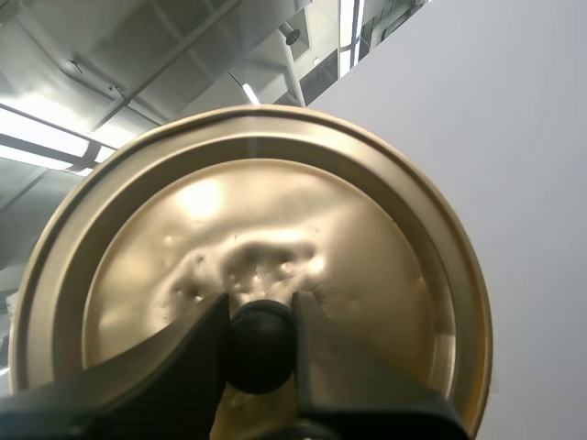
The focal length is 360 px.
Q1. Depth to the point at x=525, y=379, please.
1. 33.5 cm 2. 58.0 cm
A1. 1

Q2. Report the depth value at the point at x=550, y=407.
1. 68.2 cm 2. 307.8 cm 3. 32.1 cm 4. 144.9 cm
A2. 3

Q3. please estimate depth for the point at x=543, y=317
1. 33.3 cm 2. 67.1 cm
A3. 1

Q4. How far from the point at x=503, y=260 is the point at x=525, y=379?
1. 4.4 cm 2. 7.0 cm 3. 11.4 cm 4. 2.7 cm
A4. 3

